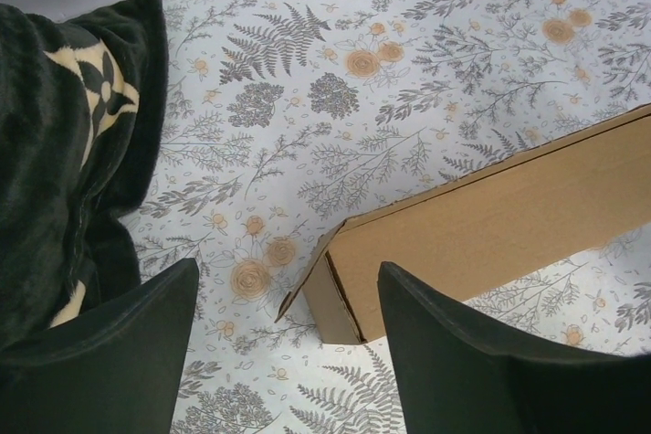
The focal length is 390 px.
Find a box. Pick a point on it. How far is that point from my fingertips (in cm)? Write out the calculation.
Where the fingertips would meet: pixel (290, 268), depth ~ 14.9 cm
Box: pixel (577, 191), depth ~ 23.1 cm
Forward = object depth - fingertip depth = 23.1 - 14.9 = 8.2 cm
Right of the fingertips ~ 16.9 cm
Down from the fingertips ~ -3.5 cm
Distance = sqrt(forward**2 + right**2 + down**2) = sqrt(8.2**2 + 16.9**2 + (-3.5)**2) = 19.1 cm
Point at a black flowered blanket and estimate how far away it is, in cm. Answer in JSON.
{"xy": [36, 91], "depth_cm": 31.1}
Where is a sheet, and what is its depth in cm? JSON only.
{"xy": [346, 100], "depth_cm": 45.7}
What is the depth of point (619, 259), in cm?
40.9
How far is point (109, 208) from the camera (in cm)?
38.4
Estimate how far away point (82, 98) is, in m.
0.344
